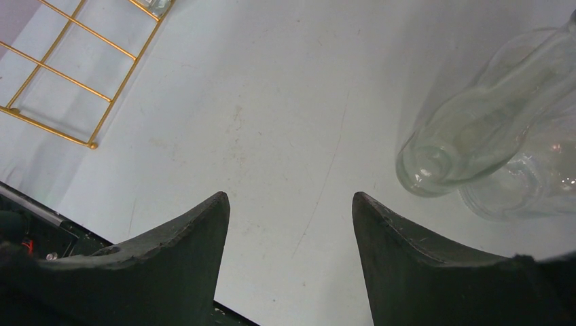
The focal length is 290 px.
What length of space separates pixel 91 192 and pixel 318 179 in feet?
1.19

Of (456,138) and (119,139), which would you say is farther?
(119,139)

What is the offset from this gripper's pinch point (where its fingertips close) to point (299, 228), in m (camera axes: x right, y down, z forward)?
(0.013, 0.073, 0.258)

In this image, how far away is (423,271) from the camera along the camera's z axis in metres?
0.07

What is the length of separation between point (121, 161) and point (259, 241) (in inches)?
10.36

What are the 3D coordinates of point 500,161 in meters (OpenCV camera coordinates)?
(0.178, -0.001, 0.245)

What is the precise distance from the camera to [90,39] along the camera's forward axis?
549mm

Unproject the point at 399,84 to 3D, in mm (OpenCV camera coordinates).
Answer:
(167, -121, 446)

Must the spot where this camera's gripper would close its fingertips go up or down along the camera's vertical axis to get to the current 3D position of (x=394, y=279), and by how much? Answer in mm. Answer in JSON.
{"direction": "down", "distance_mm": 17}

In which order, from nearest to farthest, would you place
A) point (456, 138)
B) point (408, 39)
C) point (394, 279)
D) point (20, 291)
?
point (20, 291) → point (394, 279) → point (456, 138) → point (408, 39)

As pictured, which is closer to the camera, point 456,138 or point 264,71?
point 456,138

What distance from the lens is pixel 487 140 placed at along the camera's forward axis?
0.24 m

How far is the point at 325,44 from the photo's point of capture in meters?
0.48

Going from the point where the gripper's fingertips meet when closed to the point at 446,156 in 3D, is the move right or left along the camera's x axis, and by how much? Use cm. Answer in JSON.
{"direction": "right", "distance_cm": 14.6}

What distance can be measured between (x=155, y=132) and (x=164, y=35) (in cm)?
19.0

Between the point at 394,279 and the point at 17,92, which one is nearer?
the point at 394,279

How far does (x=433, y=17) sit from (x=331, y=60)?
0.18m

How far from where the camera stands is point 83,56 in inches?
21.24

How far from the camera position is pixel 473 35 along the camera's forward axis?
45.3 centimetres

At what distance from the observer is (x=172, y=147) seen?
0.47 m

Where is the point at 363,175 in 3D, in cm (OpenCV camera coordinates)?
(10.4, 1.7, 41.6)

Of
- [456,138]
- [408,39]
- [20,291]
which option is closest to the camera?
[20,291]

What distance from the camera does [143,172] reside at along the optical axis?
461 mm

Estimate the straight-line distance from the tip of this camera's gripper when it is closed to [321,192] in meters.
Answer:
0.27

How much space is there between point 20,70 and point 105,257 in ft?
2.29

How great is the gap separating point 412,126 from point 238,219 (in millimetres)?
286

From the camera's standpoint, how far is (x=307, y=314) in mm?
377
